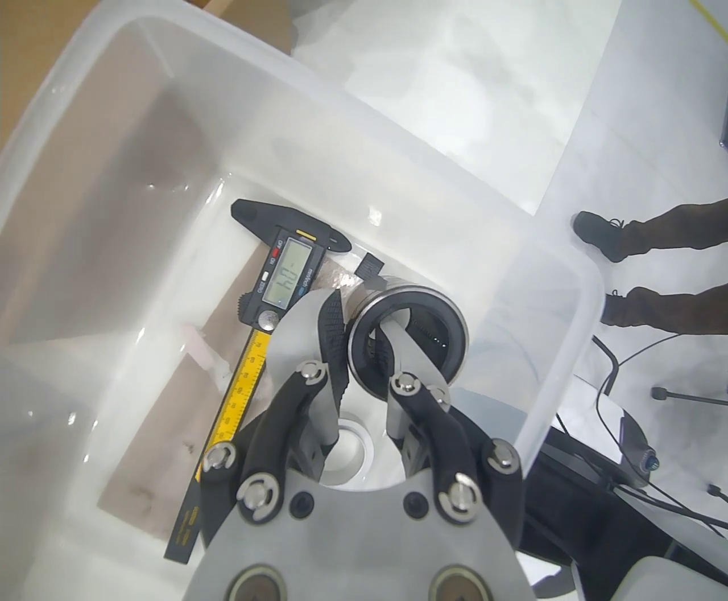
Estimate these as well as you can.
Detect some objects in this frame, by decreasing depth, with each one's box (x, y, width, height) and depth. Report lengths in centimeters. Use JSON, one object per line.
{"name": "white ring", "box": [327, 418, 47, 72], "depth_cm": 17.9}
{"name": "brown sheet", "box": [98, 244, 263, 296], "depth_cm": 16.4}
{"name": "translucent plastic bin", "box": [0, 0, 603, 600], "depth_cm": 9.9}

